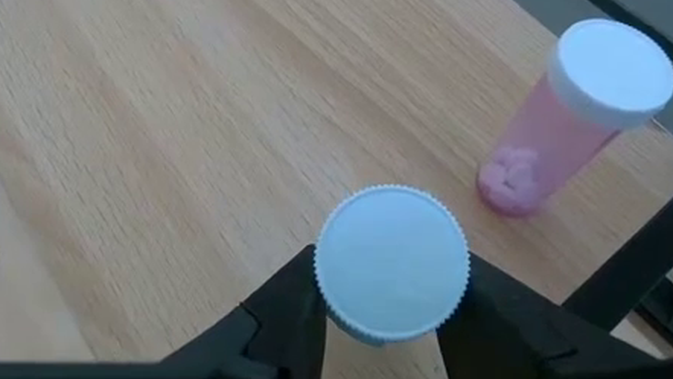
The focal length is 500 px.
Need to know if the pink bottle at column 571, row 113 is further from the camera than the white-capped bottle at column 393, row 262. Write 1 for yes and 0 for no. 1
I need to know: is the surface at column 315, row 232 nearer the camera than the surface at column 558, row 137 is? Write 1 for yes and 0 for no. 0
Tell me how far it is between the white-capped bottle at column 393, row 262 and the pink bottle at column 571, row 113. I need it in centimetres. 5.6 cm
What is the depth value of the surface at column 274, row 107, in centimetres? 16.2 cm
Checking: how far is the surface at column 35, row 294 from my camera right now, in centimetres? 27.3 cm
